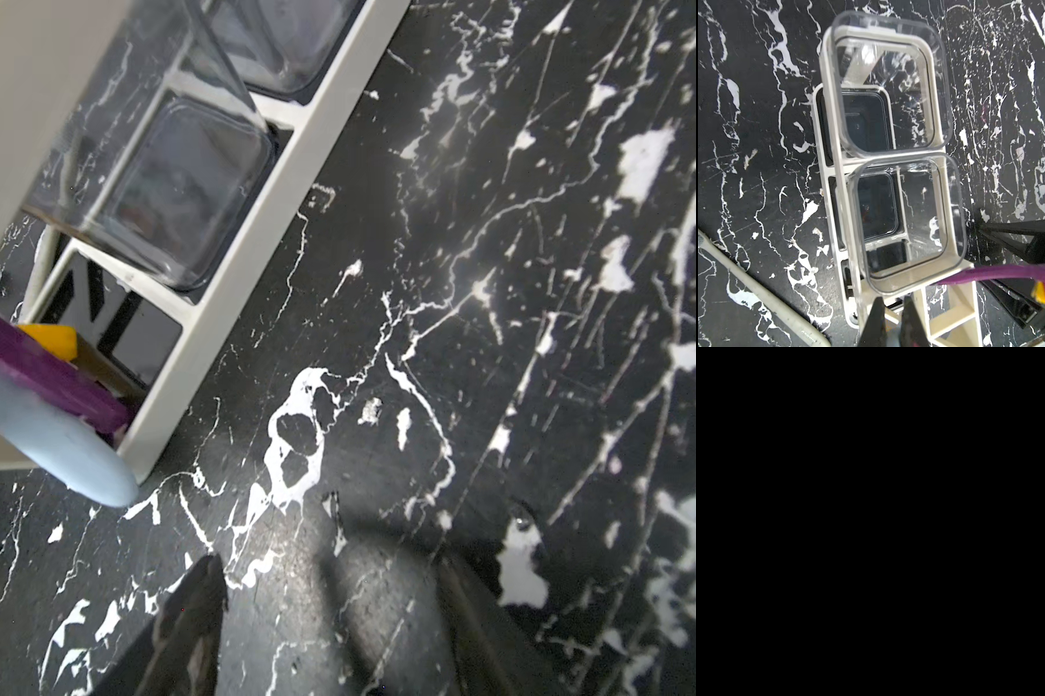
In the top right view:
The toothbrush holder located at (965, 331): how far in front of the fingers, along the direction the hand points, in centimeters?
3.1 centimeters
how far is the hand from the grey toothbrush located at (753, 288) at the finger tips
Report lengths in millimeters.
181 millimeters
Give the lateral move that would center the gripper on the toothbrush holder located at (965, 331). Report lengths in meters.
0.051 meters to the right
